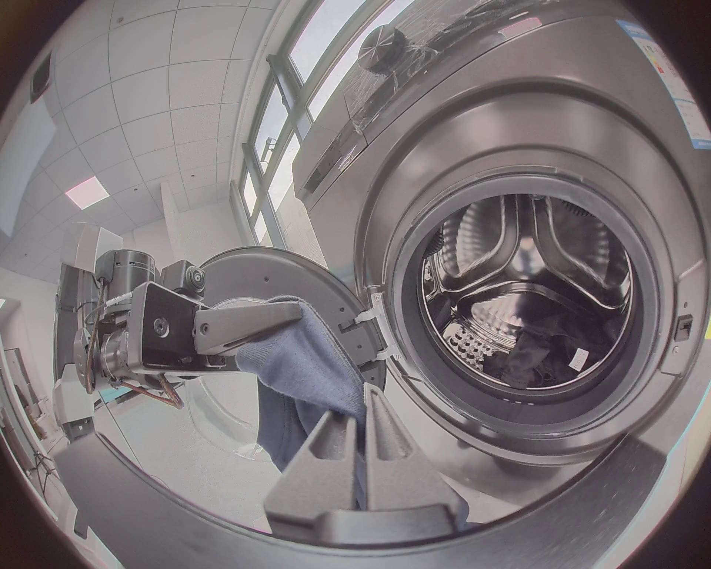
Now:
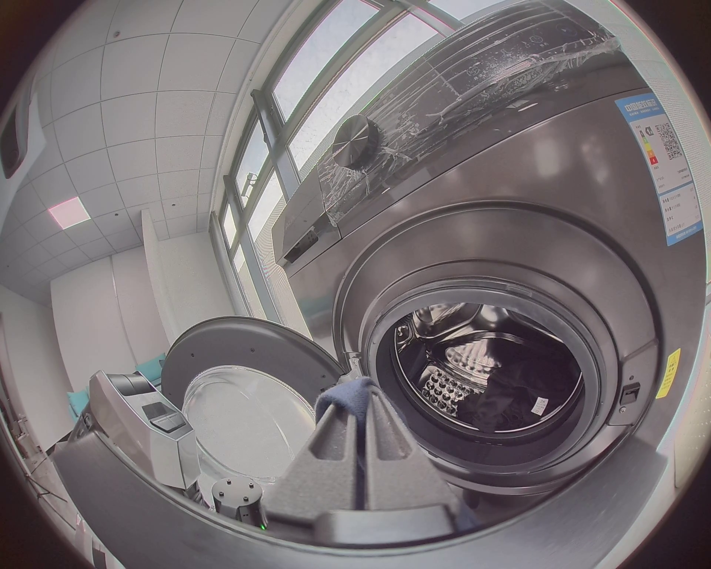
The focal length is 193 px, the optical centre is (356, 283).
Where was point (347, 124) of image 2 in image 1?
[372, 36]
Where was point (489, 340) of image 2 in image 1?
[519, 294]
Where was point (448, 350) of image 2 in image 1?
[474, 307]
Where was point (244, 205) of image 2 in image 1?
[264, 170]
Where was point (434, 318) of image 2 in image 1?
[461, 269]
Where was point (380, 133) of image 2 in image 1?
[406, 37]
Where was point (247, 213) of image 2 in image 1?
[267, 178]
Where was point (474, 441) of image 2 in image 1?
[503, 399]
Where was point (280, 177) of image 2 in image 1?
[300, 138]
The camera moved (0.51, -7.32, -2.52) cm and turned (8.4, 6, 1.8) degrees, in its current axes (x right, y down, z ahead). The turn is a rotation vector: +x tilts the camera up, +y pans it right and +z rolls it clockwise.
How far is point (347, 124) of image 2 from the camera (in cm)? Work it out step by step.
In image 1: (372, 36)
Lens distortion: too large to triangulate
Depth ≈ 17.1 cm
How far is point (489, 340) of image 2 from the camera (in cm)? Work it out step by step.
In image 1: (519, 294)
Lens distortion: too large to triangulate
Depth ≈ 41.7 cm
